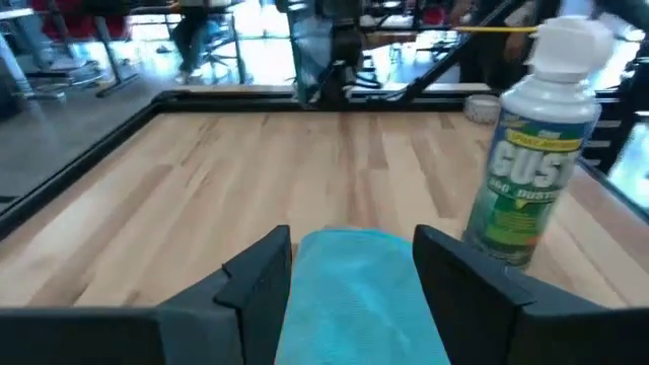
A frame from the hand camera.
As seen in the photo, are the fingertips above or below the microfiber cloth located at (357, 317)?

Above.

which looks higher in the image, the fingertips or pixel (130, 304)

The fingertips.

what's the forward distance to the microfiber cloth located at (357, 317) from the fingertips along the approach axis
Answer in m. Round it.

0.11 m.

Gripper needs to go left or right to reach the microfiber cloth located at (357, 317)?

Right.

